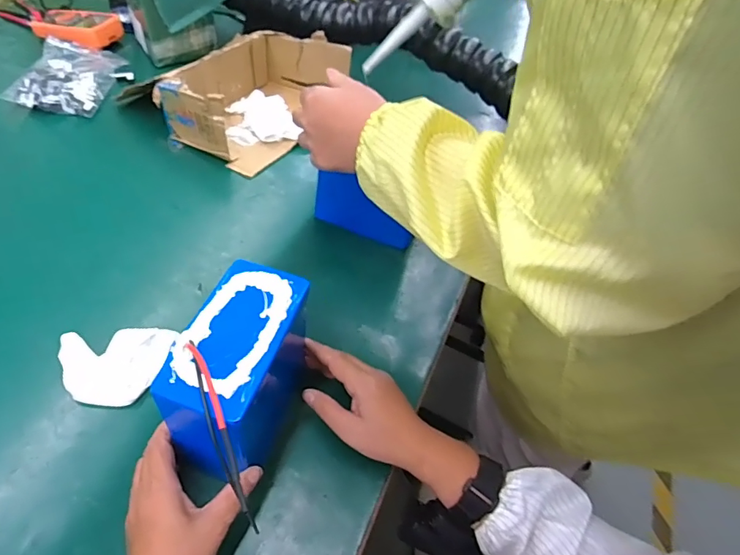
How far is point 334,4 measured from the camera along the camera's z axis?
2.699 ft

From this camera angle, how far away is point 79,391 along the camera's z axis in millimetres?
443

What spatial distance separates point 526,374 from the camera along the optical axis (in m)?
0.596

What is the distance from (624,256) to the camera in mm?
280

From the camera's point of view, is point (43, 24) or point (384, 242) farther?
point (43, 24)

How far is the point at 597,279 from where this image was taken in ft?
0.967

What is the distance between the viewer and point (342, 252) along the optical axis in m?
0.621

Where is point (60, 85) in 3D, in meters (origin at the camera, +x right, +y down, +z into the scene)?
(-0.545, -0.338, 0.757)

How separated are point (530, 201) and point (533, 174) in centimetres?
1.6

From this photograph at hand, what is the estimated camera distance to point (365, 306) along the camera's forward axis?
0.595 m

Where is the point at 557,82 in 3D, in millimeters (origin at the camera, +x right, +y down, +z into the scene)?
(97, -103, 263)

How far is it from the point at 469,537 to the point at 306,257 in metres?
0.362

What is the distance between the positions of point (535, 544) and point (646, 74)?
33.6cm

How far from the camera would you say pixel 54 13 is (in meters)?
0.903

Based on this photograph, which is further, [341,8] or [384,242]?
[341,8]

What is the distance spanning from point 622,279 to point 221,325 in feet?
0.885

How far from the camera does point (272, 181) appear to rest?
70.6 cm

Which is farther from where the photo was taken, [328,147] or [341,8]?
[341,8]

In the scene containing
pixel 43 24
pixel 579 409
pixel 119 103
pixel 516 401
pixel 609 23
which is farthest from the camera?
pixel 43 24

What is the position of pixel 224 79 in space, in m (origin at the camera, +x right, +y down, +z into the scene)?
(-0.257, -0.346, 0.790)

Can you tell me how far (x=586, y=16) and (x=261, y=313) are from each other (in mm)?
276

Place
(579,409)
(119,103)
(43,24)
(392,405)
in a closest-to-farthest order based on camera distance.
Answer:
(392,405) → (579,409) → (119,103) → (43,24)
